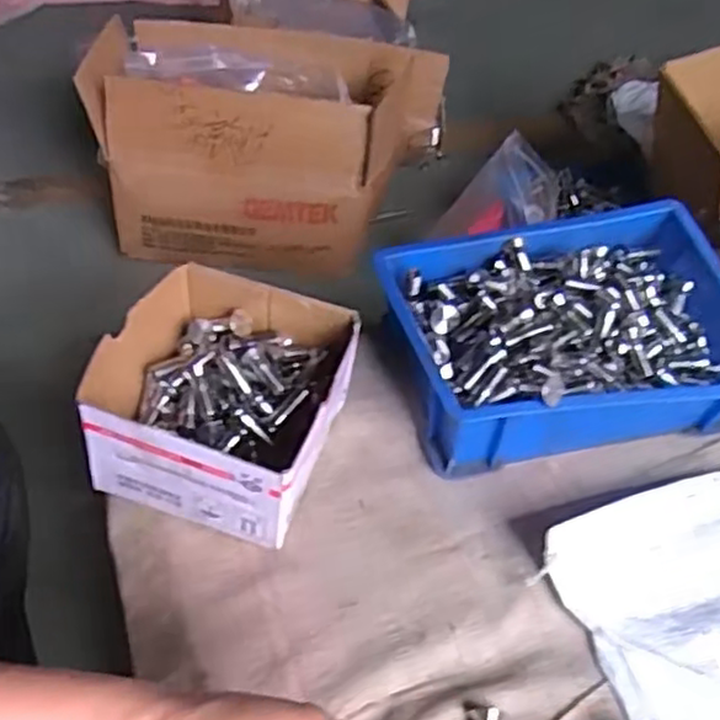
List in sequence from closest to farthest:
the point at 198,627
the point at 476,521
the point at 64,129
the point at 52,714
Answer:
the point at 52,714, the point at 198,627, the point at 476,521, the point at 64,129

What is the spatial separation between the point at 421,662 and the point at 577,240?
344mm

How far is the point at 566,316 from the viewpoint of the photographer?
55.1 cm

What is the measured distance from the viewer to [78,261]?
4.199ft

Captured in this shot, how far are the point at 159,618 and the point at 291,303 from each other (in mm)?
222

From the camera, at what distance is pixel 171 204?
1.064m

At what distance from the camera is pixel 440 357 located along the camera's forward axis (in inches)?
21.30

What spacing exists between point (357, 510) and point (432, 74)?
3.014ft

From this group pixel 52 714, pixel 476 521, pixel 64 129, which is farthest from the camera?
pixel 64 129

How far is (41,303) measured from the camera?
1.296 m

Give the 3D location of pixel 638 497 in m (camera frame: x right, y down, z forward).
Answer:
(0.186, 0.092, 0.525)

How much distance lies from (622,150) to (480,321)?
1124 mm

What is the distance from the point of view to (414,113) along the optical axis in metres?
1.296

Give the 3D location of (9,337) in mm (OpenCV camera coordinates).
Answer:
(-574, -37, 1293)

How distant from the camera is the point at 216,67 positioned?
1.120 meters

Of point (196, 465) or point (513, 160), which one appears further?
point (513, 160)

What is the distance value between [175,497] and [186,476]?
0.089 feet

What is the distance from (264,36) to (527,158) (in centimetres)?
46.4

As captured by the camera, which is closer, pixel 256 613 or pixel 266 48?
pixel 256 613

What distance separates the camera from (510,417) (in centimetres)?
50.5

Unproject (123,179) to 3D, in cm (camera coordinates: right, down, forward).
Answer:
(-31.7, -24.3, 105.5)

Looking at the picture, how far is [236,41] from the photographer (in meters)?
1.192

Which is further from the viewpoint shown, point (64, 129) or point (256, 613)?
point (64, 129)
